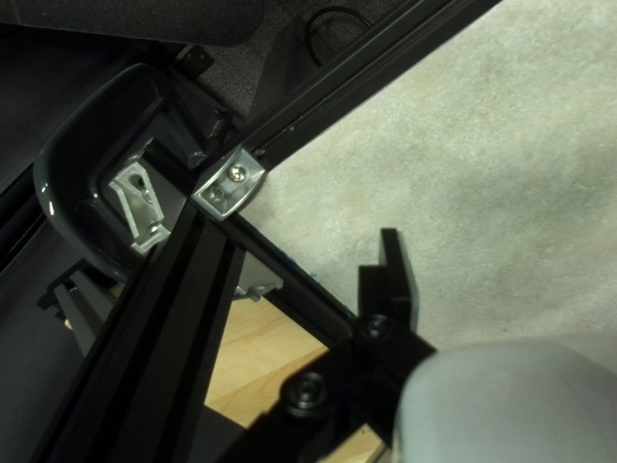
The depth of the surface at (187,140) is 14 inches.
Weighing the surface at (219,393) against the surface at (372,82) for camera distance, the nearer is the surface at (372,82).
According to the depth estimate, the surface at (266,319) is 12 inches from the camera.
